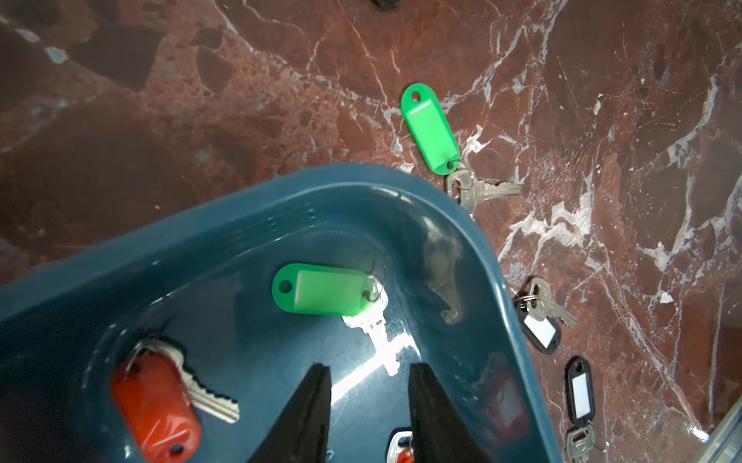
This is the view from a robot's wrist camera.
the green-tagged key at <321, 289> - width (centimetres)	2.3
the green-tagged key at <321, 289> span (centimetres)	5.2
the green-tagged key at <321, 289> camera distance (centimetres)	12.3
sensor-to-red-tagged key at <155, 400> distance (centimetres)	10.6
